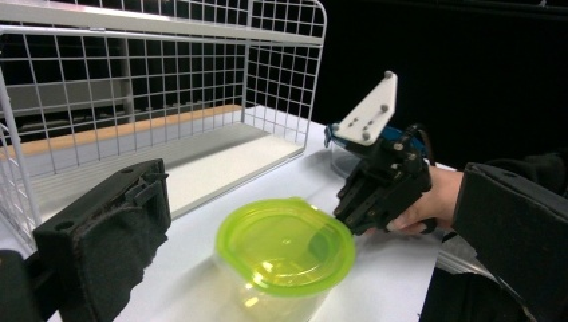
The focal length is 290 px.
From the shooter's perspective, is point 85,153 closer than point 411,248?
No

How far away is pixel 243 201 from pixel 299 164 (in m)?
0.154

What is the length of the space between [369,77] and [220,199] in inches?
41.61

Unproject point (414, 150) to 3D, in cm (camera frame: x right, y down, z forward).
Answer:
(12.1, -1.0, 26.9)

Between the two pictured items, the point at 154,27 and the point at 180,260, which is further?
the point at 180,260

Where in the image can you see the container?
(286,244)

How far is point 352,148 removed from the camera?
0.920 feet

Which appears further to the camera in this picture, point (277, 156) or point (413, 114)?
point (413, 114)

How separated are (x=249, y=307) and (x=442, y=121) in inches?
43.92

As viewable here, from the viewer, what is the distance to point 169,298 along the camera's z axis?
0.234 m

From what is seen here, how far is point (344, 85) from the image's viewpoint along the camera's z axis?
4.297 ft

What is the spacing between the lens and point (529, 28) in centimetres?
90.4

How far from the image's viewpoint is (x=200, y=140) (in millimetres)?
492

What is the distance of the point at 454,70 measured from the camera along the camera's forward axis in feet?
3.429

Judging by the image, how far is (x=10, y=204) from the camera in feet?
0.924

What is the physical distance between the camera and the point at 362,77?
1.255 meters

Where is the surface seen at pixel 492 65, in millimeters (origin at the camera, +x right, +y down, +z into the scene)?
(705, -326, 976)

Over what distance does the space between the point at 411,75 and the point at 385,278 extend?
1043 millimetres
